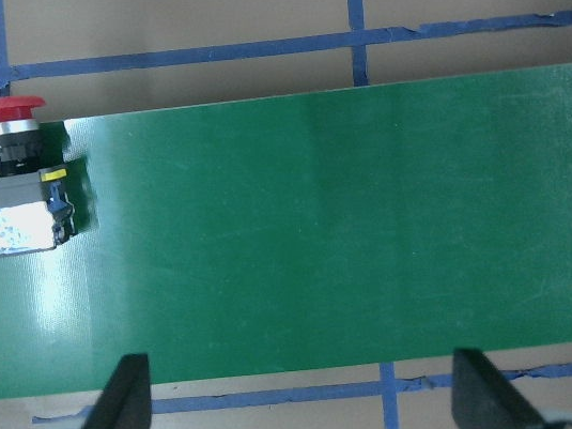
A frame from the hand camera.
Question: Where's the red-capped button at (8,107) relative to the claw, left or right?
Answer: Easy: left.

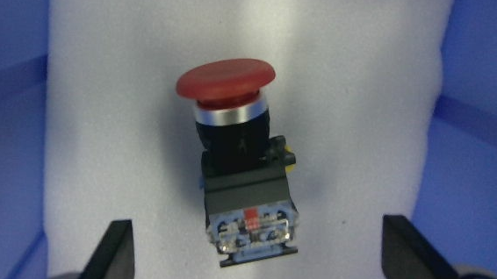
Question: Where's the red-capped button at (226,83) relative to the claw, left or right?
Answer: Easy: left.

